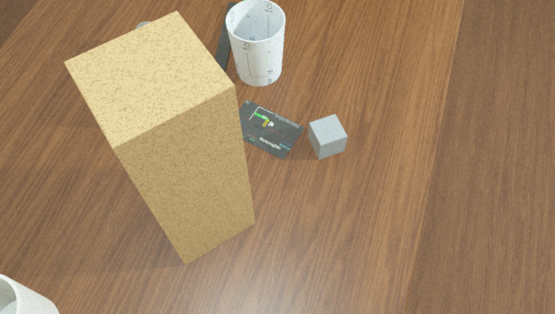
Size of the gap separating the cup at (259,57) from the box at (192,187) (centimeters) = 12 centimetres
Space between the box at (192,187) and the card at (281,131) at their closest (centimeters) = 5 centimetres
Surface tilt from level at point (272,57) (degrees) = 86°
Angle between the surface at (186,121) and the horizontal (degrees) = 90°
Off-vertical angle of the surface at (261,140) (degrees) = 90°
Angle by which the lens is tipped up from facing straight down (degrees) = 30°
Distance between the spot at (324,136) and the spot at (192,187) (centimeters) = 21 centimetres
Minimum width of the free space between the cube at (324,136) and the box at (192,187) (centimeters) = 11 centimetres
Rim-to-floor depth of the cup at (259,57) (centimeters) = 8 centimetres
